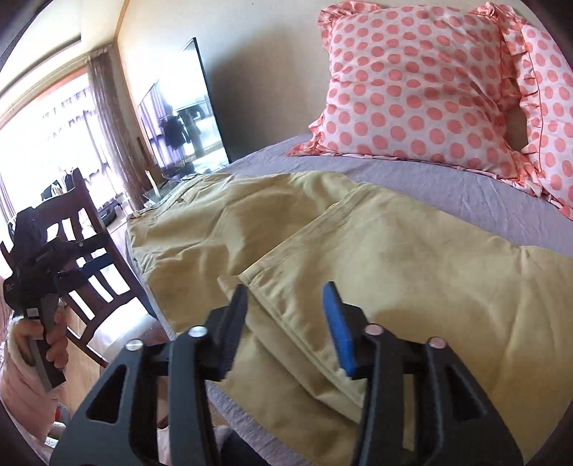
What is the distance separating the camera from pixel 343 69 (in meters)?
0.38

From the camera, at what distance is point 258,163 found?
478 mm

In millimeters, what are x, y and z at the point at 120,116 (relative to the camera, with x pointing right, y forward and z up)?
(-2189, 2003, 1540)

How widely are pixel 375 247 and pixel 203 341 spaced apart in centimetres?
14.1

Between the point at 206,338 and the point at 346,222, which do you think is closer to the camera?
the point at 206,338

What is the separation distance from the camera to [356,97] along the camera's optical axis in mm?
364

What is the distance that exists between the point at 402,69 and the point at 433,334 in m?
0.45

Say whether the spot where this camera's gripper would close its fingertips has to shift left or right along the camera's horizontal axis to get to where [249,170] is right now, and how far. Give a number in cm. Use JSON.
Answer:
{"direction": "left", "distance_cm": 7.8}

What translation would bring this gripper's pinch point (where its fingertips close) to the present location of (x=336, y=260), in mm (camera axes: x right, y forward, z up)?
(38, 39, 16)

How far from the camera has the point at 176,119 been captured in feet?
3.17

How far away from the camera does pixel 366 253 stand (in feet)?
0.53

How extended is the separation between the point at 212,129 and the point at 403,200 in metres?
0.85

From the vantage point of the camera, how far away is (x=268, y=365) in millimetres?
118

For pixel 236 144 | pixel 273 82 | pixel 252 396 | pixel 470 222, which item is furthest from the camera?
pixel 236 144

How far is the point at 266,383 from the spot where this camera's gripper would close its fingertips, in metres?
0.06

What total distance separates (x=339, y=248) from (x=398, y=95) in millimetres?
342

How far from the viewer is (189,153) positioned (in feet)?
3.54

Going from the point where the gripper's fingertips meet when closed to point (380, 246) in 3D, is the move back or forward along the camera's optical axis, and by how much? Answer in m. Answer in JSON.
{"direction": "forward", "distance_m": 0.033}

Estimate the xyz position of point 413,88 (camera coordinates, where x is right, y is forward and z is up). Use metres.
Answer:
(0.236, 0.292, 0.268)

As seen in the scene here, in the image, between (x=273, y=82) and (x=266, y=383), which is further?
(x=273, y=82)

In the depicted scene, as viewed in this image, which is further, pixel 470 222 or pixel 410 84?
pixel 410 84

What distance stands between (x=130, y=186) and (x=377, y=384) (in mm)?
3263

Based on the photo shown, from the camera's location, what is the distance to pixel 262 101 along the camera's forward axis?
0.76 metres

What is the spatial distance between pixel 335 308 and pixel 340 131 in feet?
1.31

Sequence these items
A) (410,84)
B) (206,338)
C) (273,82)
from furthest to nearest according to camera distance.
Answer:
(273,82) > (410,84) > (206,338)

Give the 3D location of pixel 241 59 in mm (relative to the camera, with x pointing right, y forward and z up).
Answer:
(-179, 680, 703)

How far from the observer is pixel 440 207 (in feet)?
0.68
